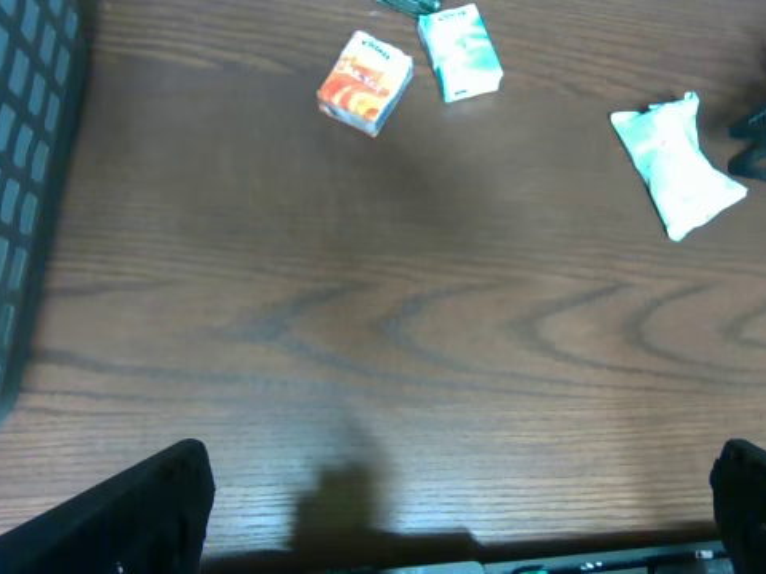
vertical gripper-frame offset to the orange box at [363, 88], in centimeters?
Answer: In the gripper's own frame, the orange box's up/down displacement from the approach line is 3.4 cm up.
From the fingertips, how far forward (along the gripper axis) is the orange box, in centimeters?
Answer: For the fingertips to be even with the orange box, the arm must advance 37.1 cm.
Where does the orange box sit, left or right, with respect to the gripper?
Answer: Measured against the claw, the orange box lies left.
